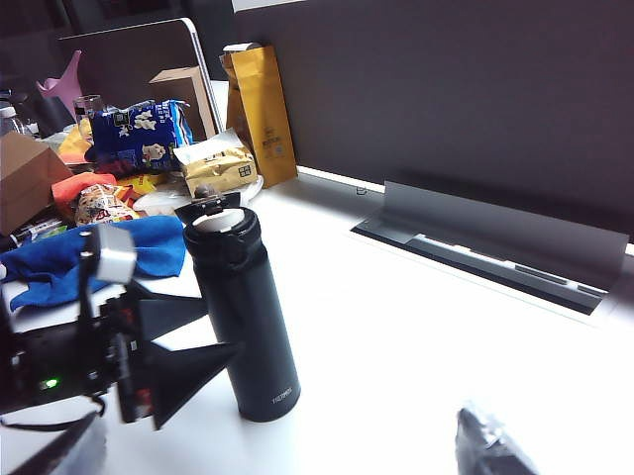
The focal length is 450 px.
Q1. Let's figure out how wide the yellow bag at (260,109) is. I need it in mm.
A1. 130 millimetres.

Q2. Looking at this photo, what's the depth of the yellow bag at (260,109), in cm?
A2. 90.1 centimetres.

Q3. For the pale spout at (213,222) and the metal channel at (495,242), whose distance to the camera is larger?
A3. The metal channel.

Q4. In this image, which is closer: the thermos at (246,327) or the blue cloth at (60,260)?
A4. The thermos.

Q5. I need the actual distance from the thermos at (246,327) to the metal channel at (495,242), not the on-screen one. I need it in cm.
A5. 41.3 centimetres.

